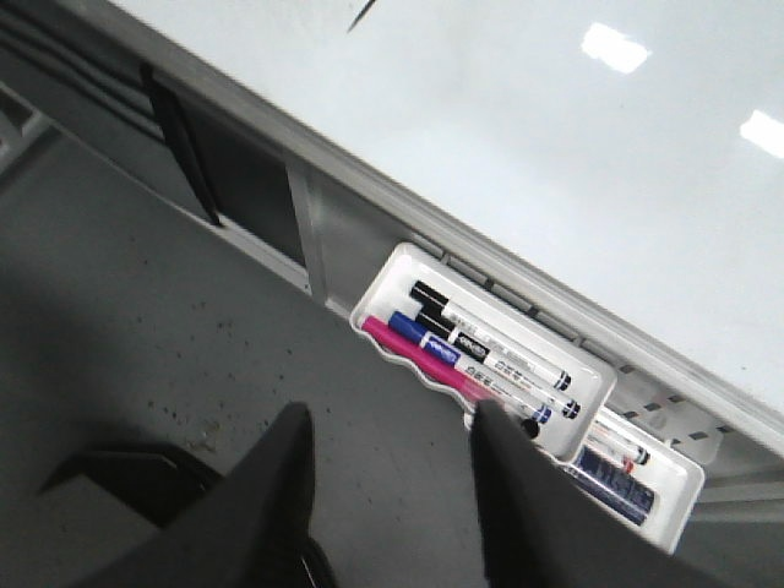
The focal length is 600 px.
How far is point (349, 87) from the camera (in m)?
0.335
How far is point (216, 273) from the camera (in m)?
1.216
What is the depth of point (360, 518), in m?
1.069
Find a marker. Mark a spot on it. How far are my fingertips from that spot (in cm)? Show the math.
Where the fingertips would meet: at (400, 444), depth: about 11.7 cm
Marker: at (532, 361), depth: about 47.2 cm
Ahead = object depth - fingertip depth = 47.2 - 11.7 = 35.5 cm
Right of the fingertips: about 10.6 cm
Down from the fingertips: about 3.2 cm
Distance = sqrt(ahead^2 + right^2 + down^2) = sqrt(35.5^2 + 10.6^2 + 3.2^2) = 37.2 cm
